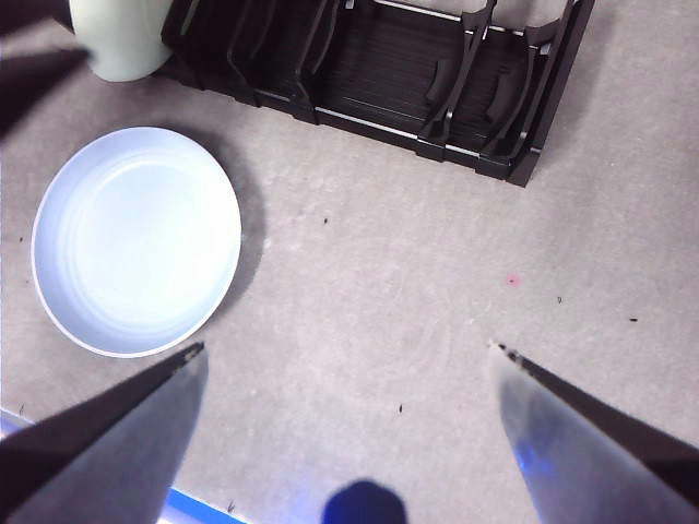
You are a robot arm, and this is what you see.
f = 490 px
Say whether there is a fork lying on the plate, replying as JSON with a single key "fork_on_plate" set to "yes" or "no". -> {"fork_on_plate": "no"}
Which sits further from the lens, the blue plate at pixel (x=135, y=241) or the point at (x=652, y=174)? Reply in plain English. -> Looking at the point at (x=652, y=174) and the blue plate at pixel (x=135, y=241), the one further back is the blue plate at pixel (x=135, y=241).
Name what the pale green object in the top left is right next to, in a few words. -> the black rack
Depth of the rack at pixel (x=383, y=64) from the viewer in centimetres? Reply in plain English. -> From where the picture was taken, the rack at pixel (x=383, y=64) is about 42.0 centimeters away.
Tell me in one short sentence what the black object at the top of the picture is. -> It is a black dish rack with upright dividers.
